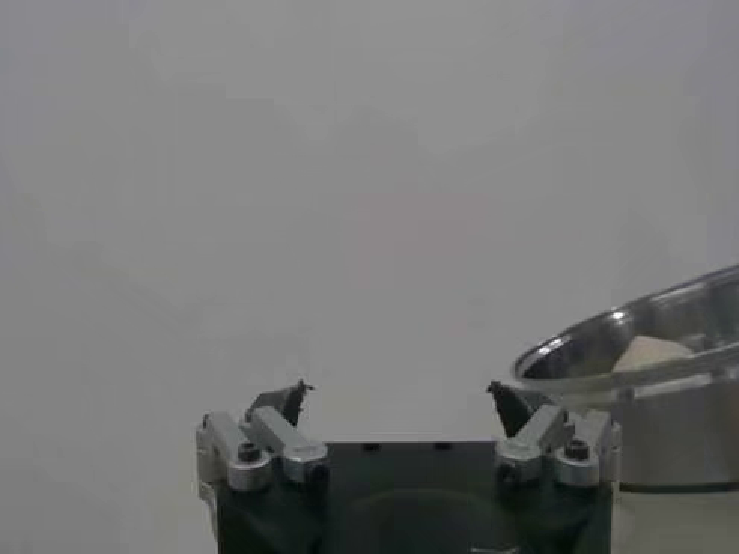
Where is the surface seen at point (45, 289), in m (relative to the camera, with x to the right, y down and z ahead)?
(-0.380, 0.015, 0.579)

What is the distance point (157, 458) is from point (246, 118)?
1.399ft

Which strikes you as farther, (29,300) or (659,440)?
(29,300)

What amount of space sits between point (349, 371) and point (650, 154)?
1.711 ft

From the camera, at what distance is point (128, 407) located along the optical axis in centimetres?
58.8

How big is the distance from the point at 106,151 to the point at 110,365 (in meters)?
0.255

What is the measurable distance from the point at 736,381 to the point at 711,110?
0.631 metres

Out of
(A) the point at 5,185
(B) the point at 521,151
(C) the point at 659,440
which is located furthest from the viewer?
(B) the point at 521,151

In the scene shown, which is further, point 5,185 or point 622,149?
point 622,149

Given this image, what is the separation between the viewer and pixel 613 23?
0.703 metres

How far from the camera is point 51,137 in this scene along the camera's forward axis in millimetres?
583

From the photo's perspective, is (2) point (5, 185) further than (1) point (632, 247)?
No

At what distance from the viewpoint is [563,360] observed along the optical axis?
0.466m

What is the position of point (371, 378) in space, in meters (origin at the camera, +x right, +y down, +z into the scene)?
(0.002, 0.128, 0.625)

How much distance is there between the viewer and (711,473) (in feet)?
0.865

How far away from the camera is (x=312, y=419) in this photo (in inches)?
24.18

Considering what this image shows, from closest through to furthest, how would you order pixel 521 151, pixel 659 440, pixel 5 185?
1. pixel 659 440
2. pixel 5 185
3. pixel 521 151

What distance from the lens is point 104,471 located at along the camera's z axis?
58.3cm

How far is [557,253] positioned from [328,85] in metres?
0.376

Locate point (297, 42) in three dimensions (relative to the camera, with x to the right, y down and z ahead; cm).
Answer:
(-9.2, -29.8, 63.1)

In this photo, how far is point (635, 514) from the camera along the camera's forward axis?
0.300m

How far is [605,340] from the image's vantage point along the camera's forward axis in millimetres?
484

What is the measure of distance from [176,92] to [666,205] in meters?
0.673
